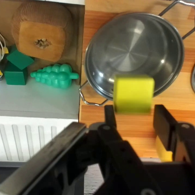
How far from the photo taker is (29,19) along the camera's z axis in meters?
0.233

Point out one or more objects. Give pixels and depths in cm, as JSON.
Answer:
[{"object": "pot", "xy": [133, 51], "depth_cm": 21.6}]

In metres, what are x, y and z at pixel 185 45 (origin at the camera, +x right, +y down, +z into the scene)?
(0.096, -0.057, 0.215)

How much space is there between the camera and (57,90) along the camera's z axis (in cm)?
33.0

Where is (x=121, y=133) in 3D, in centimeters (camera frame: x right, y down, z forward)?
(3.6, 5.3, 29.6)

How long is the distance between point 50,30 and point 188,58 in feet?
0.534

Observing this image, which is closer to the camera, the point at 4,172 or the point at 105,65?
the point at 105,65

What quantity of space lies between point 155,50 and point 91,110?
113 millimetres

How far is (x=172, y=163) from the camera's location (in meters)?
0.096

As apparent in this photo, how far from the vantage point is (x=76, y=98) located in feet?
1.039

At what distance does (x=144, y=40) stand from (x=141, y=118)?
0.380 ft

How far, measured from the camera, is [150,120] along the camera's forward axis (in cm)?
28.1

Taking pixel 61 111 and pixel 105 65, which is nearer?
pixel 105 65

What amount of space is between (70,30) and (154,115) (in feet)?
0.509

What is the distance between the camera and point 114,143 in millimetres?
101

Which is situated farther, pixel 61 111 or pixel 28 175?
pixel 61 111

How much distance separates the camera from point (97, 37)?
0.203 m

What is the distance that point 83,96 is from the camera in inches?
10.03
